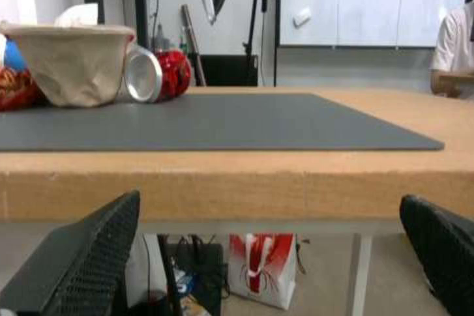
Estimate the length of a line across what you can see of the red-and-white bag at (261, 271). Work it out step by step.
Physical size ≈ 30.3 cm
Edge pixels: (228, 271), (295, 271)
Size in pixels = 295 - 228 = 67 px
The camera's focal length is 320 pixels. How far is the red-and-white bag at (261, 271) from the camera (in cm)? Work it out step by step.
Depth = focal length * physical size / size in pixels = 320 * 30.3 / 67 = 144.7 cm
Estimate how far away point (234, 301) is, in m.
1.419
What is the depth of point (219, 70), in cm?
273.8
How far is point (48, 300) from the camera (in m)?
0.067
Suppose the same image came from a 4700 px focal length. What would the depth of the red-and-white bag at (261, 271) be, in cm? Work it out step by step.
Depth = focal length * physical size / size in pixels = 4700 * 30.3 / 67 = 2125.5 cm
